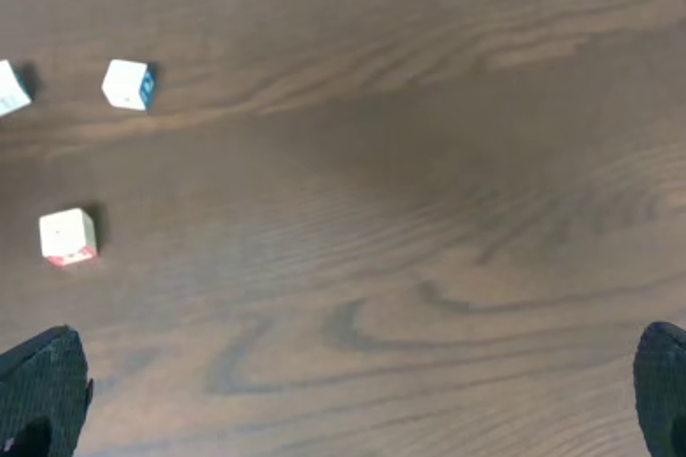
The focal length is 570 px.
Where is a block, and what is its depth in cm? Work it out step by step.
Pixel: (130, 77)
Endpoints: (124, 108), (132, 61)
Span in the image = sqrt((132 - 124)**2 + (108 - 61)**2) = 48 px
True span ~ 4.1 cm
Distance = focal length * true span / span in the image = 570 * 4.1 / 48 = 48.7 cm
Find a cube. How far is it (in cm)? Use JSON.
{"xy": [0, 91], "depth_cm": 46.6}
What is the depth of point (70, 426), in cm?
9.4
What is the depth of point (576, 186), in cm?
50.1
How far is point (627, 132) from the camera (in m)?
0.529
